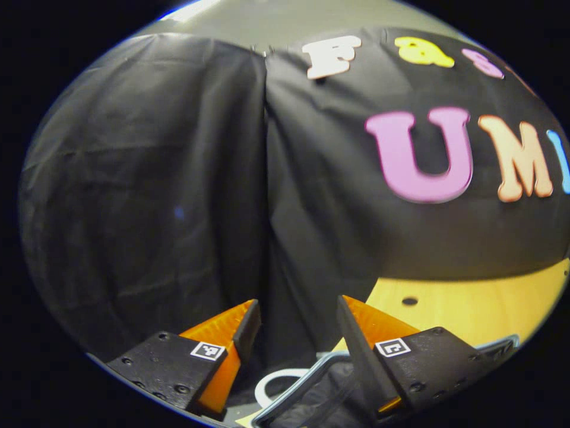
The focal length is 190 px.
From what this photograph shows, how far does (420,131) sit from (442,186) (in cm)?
17.0

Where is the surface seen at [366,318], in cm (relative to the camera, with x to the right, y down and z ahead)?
(5.1, 7.5, 9.5)

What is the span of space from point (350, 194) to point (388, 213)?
130 mm

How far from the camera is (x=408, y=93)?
0.320m

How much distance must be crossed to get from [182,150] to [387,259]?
0.740 m

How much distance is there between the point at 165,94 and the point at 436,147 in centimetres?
80.9

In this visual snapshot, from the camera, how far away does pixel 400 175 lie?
0.419 m

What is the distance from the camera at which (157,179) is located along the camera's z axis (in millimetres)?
447

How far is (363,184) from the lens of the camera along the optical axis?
1.643 feet

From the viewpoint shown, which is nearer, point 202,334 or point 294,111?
point 202,334

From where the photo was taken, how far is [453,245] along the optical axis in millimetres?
377

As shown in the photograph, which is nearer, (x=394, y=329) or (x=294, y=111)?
(x=394, y=329)

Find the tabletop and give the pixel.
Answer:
(469, 303)

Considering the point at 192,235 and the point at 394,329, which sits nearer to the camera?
the point at 394,329

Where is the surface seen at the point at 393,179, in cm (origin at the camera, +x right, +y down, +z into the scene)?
(28.5, -10.4, 43.7)

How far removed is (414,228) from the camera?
449 mm

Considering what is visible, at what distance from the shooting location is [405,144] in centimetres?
38.5

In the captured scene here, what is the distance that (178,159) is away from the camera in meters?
0.475
